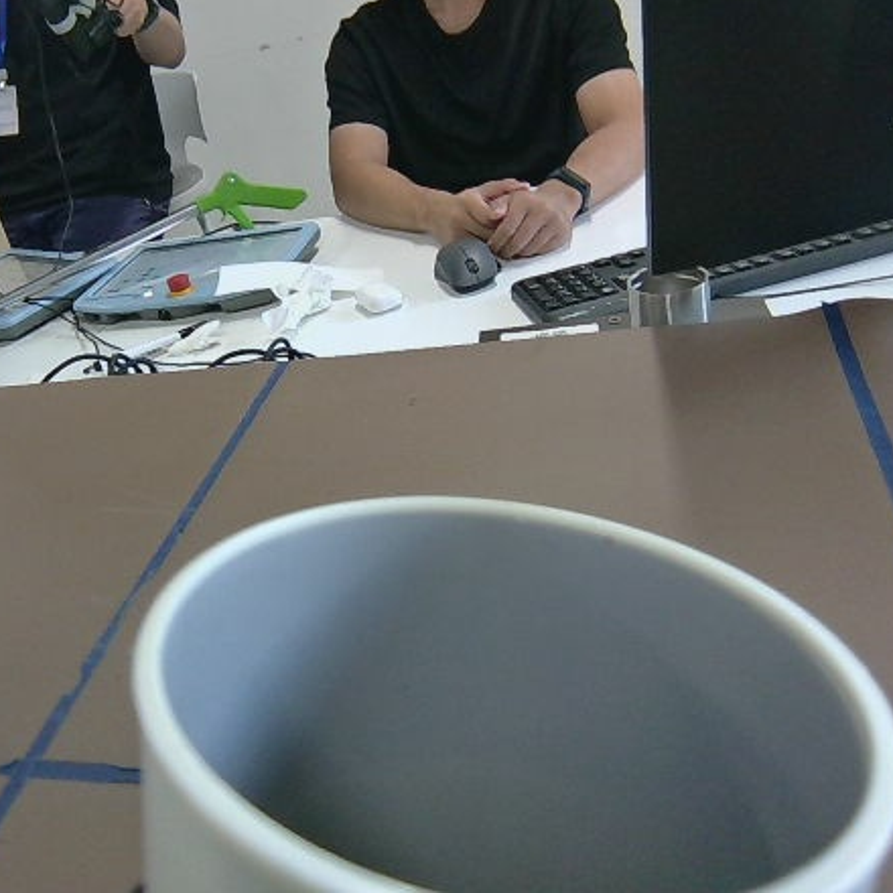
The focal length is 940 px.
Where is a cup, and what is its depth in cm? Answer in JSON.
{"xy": [516, 691], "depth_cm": 12.7}
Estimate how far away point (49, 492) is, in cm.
66.1
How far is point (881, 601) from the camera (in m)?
0.41
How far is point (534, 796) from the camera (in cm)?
12.8
